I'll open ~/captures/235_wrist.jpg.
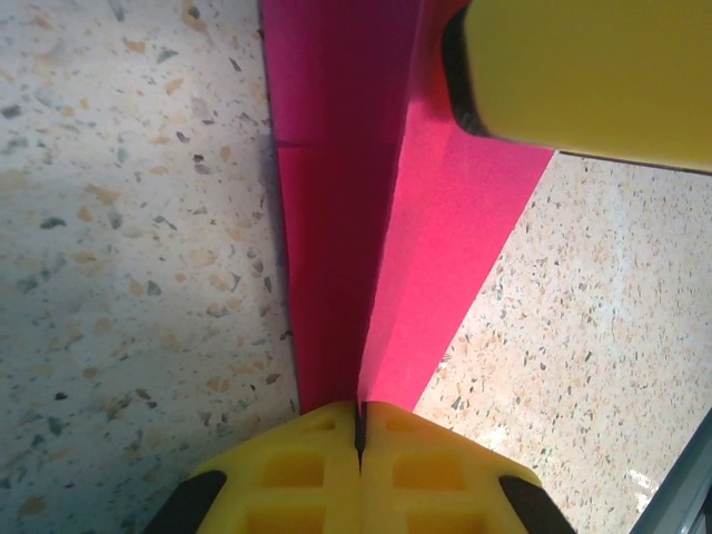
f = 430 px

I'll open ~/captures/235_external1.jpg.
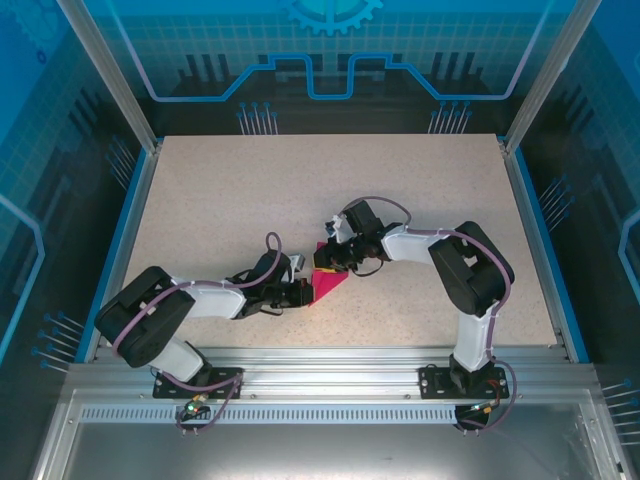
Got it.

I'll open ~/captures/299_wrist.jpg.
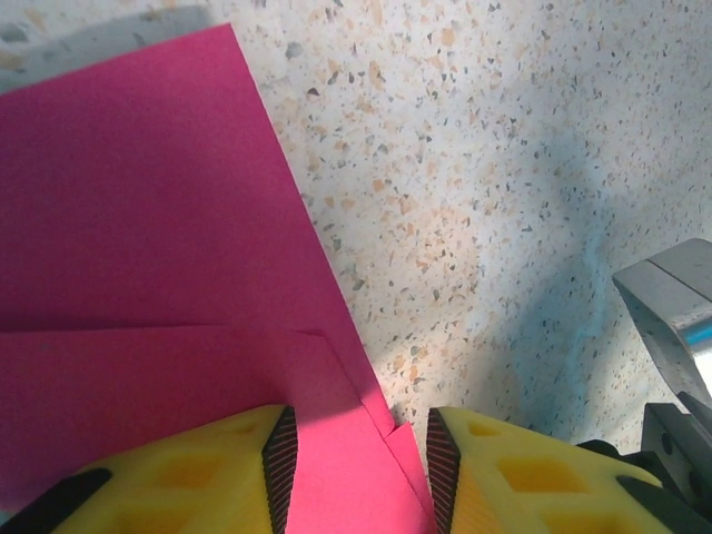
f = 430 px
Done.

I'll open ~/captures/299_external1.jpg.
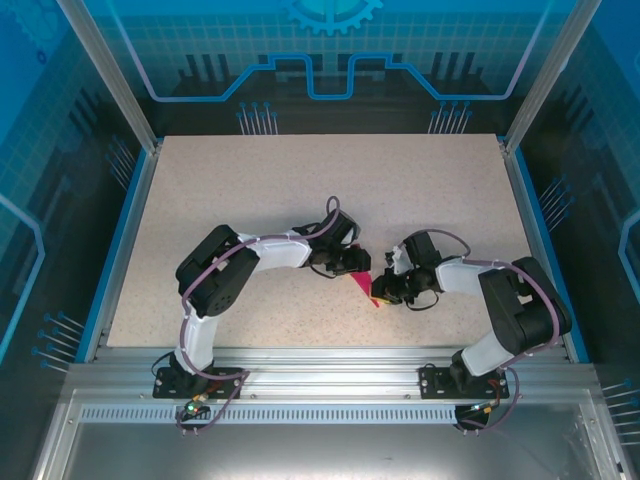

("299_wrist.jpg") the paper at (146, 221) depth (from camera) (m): 0.070
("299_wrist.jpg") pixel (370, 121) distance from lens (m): 0.094
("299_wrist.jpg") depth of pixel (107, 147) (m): 0.065
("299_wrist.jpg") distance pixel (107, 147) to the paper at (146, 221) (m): 0.012
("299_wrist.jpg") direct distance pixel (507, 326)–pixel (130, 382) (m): 0.110
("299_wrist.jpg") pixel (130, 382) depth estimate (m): 0.072
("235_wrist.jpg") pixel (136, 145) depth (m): 0.069
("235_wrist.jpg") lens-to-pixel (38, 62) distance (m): 0.061
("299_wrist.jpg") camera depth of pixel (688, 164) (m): 0.203
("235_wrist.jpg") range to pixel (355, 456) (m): 0.067
